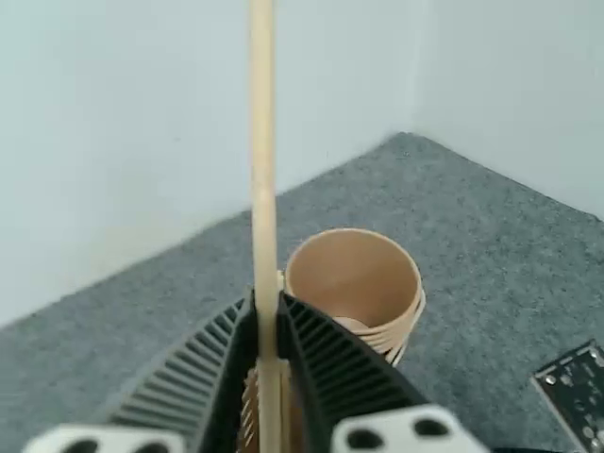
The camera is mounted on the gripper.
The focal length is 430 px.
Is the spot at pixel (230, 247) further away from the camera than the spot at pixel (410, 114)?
Nope
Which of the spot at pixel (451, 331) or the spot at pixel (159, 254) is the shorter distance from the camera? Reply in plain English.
Of the spot at pixel (451, 331) and the spot at pixel (159, 254), nearest the camera position is the spot at pixel (451, 331).
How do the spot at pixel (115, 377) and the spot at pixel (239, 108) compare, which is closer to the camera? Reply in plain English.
Between the spot at pixel (115, 377) and the spot at pixel (239, 108), the lens is nearest to the spot at pixel (115, 377).
